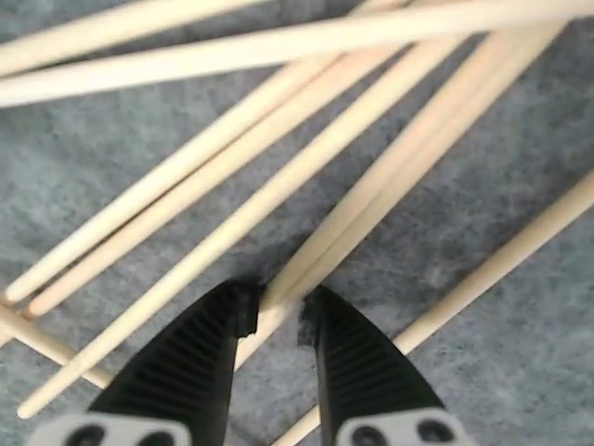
the spot at pixel (422, 175)/the spot at pixel (133, 352) farther from lens ... the spot at pixel (133, 352)
the spot at pixel (50, 20) z-depth ... 8.7 cm
the spot at pixel (203, 392) distance from the spot at pixel (195, 191) ... 4.7 cm
range to the spot at pixel (203, 392) ... 8.8 cm
the spot at pixel (304, 156) depth from viewpoint ... 9.9 cm
depth at the spot at pixel (195, 191) ... 10.6 cm
